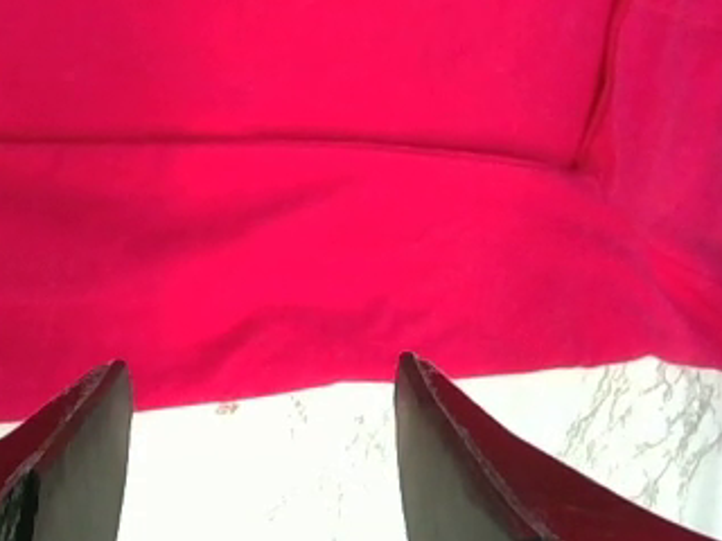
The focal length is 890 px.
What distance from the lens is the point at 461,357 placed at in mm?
412

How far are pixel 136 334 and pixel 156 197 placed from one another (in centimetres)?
4.8

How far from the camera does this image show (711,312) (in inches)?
21.32

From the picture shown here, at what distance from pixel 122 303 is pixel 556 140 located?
23.4 centimetres

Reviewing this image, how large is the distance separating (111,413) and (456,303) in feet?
0.94

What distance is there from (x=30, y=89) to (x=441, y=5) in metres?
0.18

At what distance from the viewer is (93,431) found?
0.11 m

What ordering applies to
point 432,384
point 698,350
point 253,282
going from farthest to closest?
point 698,350 → point 253,282 → point 432,384

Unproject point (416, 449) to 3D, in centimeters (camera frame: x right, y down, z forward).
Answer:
(0.8, 2.5, 12.7)

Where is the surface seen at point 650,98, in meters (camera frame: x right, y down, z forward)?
(0.149, -0.089, 0.473)

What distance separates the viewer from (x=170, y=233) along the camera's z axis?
30.3cm

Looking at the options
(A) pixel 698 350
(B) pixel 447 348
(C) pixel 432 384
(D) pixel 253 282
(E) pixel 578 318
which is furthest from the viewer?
(A) pixel 698 350

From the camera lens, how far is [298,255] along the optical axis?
0.34m

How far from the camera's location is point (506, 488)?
0.09 meters

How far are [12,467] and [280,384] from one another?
0.835 ft

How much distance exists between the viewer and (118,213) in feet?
0.95

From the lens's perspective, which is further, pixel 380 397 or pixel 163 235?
pixel 380 397

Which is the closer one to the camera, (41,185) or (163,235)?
(41,185)

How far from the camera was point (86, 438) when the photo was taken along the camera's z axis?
0.353 ft

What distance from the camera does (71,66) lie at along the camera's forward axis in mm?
272

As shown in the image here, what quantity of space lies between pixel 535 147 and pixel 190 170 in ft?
0.61

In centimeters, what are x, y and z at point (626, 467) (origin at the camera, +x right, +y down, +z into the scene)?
(15.2, 11.4, 52.8)
